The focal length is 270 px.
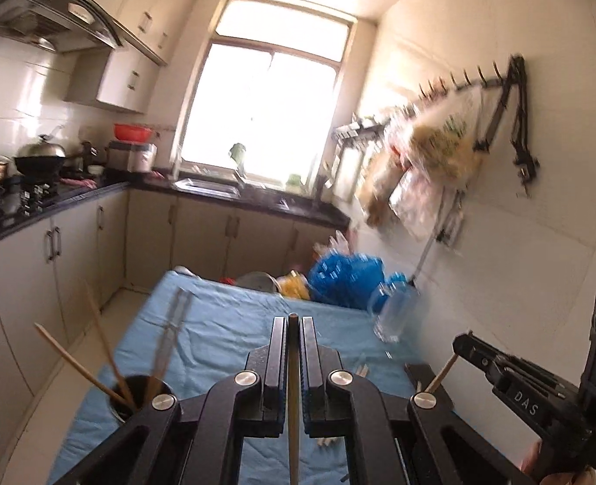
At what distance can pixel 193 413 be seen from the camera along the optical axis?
2.36 inches

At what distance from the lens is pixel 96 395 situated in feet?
0.87

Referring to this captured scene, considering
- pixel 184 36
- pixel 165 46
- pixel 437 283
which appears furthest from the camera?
pixel 184 36

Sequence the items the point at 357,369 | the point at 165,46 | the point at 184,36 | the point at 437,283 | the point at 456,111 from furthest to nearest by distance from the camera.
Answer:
1. the point at 184,36
2. the point at 165,46
3. the point at 437,283
4. the point at 456,111
5. the point at 357,369

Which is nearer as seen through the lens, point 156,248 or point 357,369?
point 357,369

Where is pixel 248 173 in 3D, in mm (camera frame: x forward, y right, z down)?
(2142, -404, -571)

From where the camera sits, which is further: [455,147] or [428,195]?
[428,195]

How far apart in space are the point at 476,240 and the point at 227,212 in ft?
4.36

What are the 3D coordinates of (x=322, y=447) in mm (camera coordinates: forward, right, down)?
(321, 39, 311)

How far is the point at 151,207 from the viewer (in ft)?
4.91

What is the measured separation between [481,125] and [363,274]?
0.67m

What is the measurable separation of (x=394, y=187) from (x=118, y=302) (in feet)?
5.79

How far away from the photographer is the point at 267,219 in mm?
1624

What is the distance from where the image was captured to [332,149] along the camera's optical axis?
6.646ft

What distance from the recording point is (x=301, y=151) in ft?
7.00

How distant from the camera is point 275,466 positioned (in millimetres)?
273

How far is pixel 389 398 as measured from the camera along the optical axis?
0.07 meters

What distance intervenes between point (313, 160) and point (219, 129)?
82.9 cm

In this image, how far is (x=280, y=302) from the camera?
0.73m

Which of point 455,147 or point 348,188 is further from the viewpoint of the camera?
point 348,188

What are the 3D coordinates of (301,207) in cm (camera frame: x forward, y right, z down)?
(189.4, 2.5, -25.1)

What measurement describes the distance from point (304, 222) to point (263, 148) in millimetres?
843

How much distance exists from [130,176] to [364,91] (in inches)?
72.02
